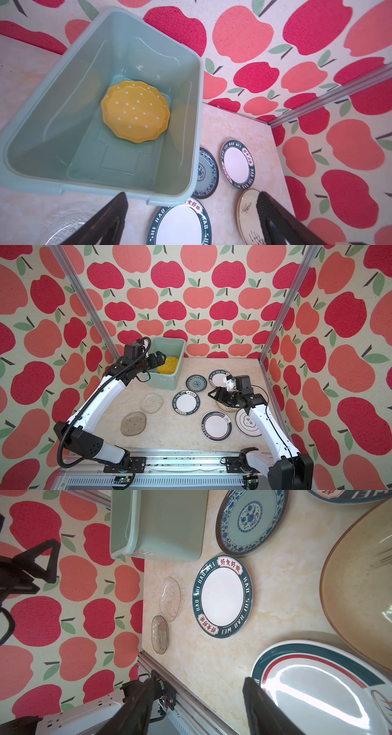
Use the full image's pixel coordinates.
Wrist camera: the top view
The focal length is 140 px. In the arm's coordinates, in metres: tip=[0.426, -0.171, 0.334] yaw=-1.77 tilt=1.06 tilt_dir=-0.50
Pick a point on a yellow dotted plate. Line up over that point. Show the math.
Yellow dotted plate: pixel (135, 111)
Where the gripper would land: (147, 202)
Gap right in the picture ~ -0.035 m
Gap up in the picture ~ 0.230 m
Picture right, in the arm's axes = (cos(yaw), sin(yaw)) = (cos(-1.77), sin(-1.77)) = (-0.198, -0.980)
Picture up, in the arm's axes = (-sin(yaw), cos(yaw)) = (0.980, -0.198)
Move = gap right * picture right + gap up * picture up = -0.035 * (-0.198, -0.980) + 0.230 * (0.980, -0.198) = (0.232, -0.011) m
Target = tip + move = (0.426, -0.171) + (0.232, -0.011) = (0.658, -0.182) m
Distance to move = sqrt(0.232**2 + (-0.011)**2) = 0.232 m
Lined up already (within 0.02 m)? 0.232 >= 0.02, so no
